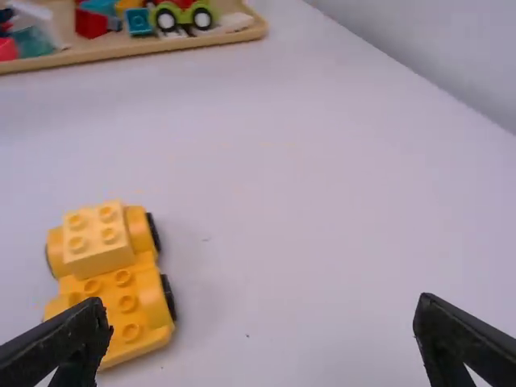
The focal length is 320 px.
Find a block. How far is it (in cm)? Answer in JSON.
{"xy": [95, 238], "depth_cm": 16.8}
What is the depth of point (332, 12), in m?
0.558
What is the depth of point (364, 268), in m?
0.204
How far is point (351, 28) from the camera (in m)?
0.524
